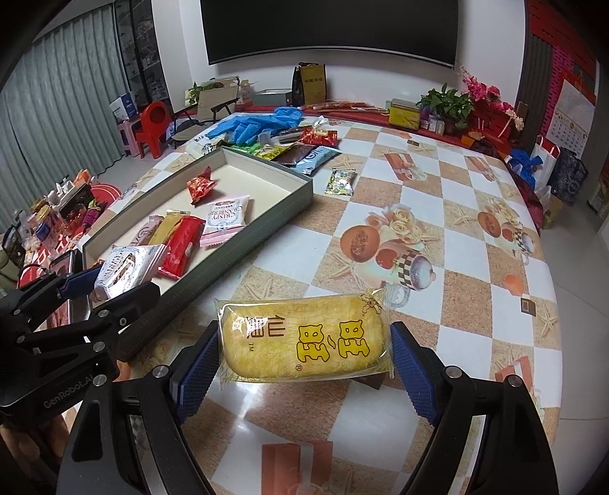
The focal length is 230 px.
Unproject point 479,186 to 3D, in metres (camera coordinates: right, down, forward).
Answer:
(0.291, -0.125, 0.306)

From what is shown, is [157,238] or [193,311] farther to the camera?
[157,238]

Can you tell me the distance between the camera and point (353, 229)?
256mm

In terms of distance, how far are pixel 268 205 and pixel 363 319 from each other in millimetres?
218

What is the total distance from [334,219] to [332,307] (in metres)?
0.18

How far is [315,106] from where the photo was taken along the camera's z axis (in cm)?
124.8

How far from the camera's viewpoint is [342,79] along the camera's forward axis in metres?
1.23

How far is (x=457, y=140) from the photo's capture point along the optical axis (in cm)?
96.7

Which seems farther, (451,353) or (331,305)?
(451,353)

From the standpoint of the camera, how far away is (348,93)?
129.5 cm

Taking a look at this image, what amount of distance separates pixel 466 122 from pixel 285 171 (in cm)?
121.6

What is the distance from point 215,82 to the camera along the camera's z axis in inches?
49.68

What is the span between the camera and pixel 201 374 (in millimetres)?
80

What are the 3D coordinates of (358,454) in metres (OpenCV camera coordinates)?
(0.037, 0.138, 0.123)

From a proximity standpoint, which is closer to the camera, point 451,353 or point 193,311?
point 451,353

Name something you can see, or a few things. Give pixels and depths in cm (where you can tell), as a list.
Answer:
- yellow snack pack (304, 341): 10.0 cm
- checkered table (456, 248): 23.1 cm
- tray (300, 187)

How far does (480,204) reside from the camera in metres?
0.28

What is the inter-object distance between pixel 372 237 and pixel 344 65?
155.7 cm
